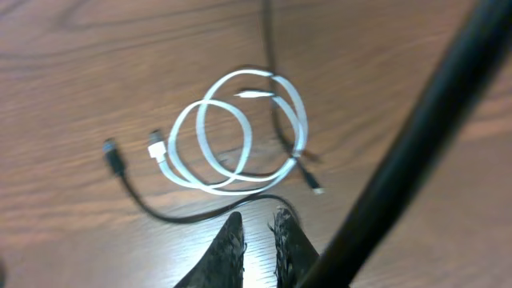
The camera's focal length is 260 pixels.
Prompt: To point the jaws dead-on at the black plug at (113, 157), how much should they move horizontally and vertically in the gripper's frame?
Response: 167 mm to the left, 71 mm down

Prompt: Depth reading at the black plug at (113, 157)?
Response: approximately 304 mm

